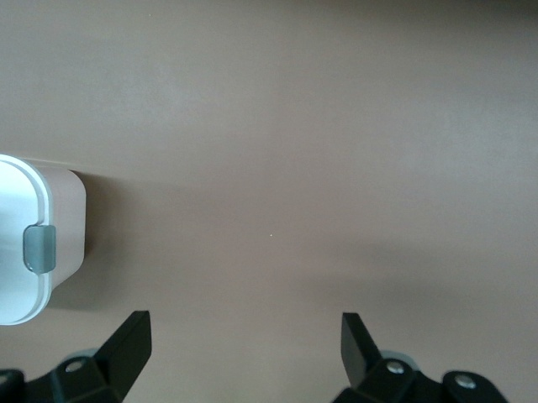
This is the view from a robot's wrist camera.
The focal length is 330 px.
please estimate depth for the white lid About 0.423 m.
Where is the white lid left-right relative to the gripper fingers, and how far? Looks like 0.307 m left.
